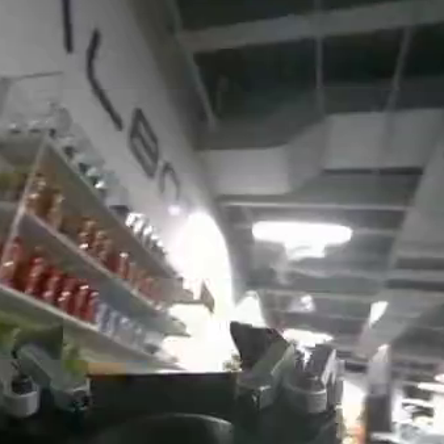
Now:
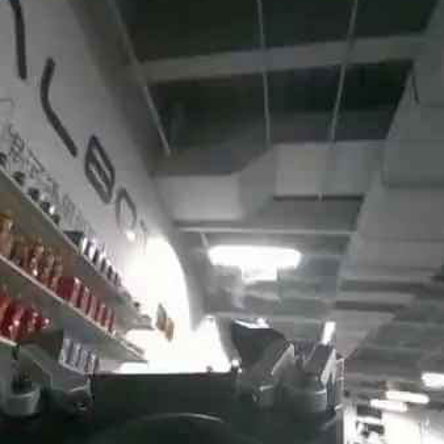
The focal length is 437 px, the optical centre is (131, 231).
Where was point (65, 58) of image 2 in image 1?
[111, 29]
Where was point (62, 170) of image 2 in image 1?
[108, 144]
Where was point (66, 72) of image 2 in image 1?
[112, 44]
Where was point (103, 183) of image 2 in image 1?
[147, 157]
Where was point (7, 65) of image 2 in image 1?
[54, 38]
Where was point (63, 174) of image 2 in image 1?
[109, 148]
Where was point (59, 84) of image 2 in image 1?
[106, 57]
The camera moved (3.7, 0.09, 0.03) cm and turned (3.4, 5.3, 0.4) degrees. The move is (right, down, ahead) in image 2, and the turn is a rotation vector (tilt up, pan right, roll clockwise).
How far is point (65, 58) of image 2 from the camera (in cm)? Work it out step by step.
Same point in image 1: (111, 29)
Lens distortion: small
Corrected for the turn = (111, 29) rotated by (-3.4, -5.3, -0.4) degrees = (70, 58)
Shift in x = 70 - 65 = 5 px, too small to triangulate
Estimated depth ≈ 327.6 cm
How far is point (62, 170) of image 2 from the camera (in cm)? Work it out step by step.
Same point in image 1: (108, 144)
Lens distortion: small
Corrected for the turn = (108, 144) rotated by (-3.4, -5.3, -0.4) degrees = (67, 170)
Shift in x = 67 - 62 = 5 px, too small to triangulate
Estimated depth ≈ 325.5 cm
